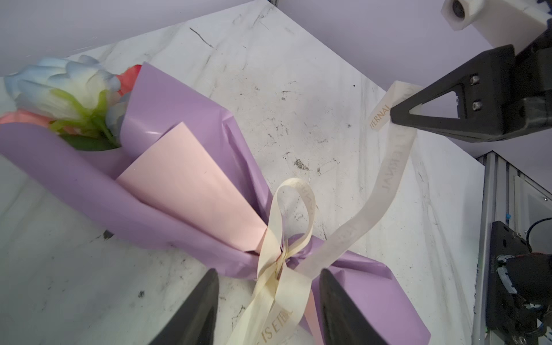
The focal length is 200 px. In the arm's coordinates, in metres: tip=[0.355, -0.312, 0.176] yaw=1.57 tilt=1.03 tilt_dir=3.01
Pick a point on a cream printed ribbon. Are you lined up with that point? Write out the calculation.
Cream printed ribbon: at (273, 314)
Spot straight below the gripper: (240, 292)
Gap right in the picture ≈ 0.023 m
Gap up in the picture ≈ -0.017 m
Picture right, in the arm's axes = (cos(yaw), sin(yaw)) = (cos(1.57), sin(1.57)) = (0.001, 1.000)
Picture up, in the arm's axes = (-sin(yaw), cos(yaw)) = (-1.000, 0.001)
Move = gap right × picture right + gap up × picture up = 0.023 × (0.001, 1.000) + (-0.017) × (-1.000, 0.001) = (0.017, 0.023) m
Goal = tip + move = (0.355, -0.312) + (0.017, 0.023) = (0.372, -0.289) m
Distance to move = √(0.017² + 0.023²) = 0.029 m
Lined up (within 0.02 m)? 0.029 ≥ 0.02, so no
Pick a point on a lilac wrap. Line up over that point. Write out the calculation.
Lilac wrap: at (77, 175)
Spot straight below the gripper: (240, 292)
Gap right in the picture ≈ -0.139 m
Gap up in the picture ≈ 0.070 m
Picture right, in the arm's axes = (cos(yaw), sin(yaw)) = (cos(1.57), sin(1.57)) = (0.001, 1.000)
Picture up, in the arm's axes = (-sin(yaw), cos(yaw)) = (-1.000, 0.001)
Move = gap right × picture right + gap up × picture up = -0.139 × (0.001, 1.000) + 0.070 × (-1.000, 0.001) = (-0.070, -0.139) m
Goal = tip + move = (0.355, -0.312) + (-0.070, -0.139) = (0.285, -0.451) m
Distance to move = √((-0.070)² + (-0.139)²) = 0.156 m
Lined up before the move (within 0.02 m)? 0.156 ≥ 0.02, so no
